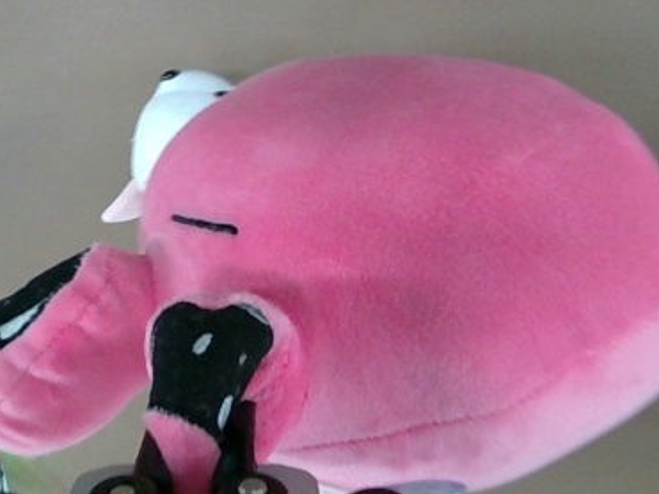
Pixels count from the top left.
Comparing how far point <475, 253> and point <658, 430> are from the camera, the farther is point <658, 430>.
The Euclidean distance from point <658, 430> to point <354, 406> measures 46.6 cm.
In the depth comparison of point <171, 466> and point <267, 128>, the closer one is point <171, 466>.
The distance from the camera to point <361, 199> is 20.3 cm.
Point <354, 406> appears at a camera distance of 18.4 cm.
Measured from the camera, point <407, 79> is 23.2 cm away.
